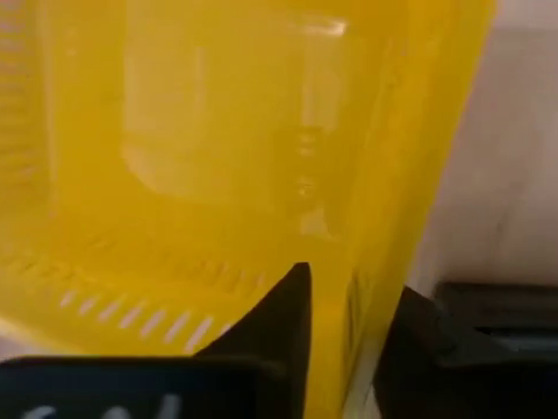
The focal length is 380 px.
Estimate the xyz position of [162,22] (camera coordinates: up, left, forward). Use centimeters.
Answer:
(7.5, 4.7, 15.4)

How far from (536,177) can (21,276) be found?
227mm

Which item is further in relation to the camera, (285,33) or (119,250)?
(119,250)

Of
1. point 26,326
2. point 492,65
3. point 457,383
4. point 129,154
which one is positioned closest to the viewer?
point 457,383

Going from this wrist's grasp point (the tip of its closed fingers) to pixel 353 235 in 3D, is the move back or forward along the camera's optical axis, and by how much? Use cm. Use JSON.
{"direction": "forward", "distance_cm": 5.9}

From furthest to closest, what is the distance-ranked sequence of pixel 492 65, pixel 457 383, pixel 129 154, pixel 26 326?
pixel 129 154, pixel 492 65, pixel 26 326, pixel 457 383

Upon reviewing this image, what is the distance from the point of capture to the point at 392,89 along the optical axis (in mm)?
137

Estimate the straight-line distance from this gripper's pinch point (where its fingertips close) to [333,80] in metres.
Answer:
0.082

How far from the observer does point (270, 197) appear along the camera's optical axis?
171mm

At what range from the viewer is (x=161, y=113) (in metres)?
0.167

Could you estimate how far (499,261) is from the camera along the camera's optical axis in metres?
0.185

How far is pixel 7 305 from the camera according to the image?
14.0 centimetres

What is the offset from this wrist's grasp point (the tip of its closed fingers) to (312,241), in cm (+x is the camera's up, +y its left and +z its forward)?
(0.4, 0.2, 6.6)

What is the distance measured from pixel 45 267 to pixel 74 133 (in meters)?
0.061

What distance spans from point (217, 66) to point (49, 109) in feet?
0.269

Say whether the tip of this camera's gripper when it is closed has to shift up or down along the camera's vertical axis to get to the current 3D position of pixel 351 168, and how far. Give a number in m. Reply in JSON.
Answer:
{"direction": "up", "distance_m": 0.037}

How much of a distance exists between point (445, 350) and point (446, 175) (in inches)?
5.08

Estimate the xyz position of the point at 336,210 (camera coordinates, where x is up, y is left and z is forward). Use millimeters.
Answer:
(0, -26, 167)

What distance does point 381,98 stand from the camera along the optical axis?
5.67 inches

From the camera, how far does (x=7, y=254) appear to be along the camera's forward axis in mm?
162

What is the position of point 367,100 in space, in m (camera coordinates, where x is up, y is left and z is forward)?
(0.043, -0.036, 0.148)

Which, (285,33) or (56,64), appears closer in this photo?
(285,33)

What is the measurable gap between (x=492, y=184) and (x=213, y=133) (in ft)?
0.431

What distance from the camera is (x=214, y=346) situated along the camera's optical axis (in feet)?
0.205

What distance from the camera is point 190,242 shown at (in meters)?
0.185

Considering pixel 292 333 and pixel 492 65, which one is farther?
pixel 492 65

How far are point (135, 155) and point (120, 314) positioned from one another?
7.2cm
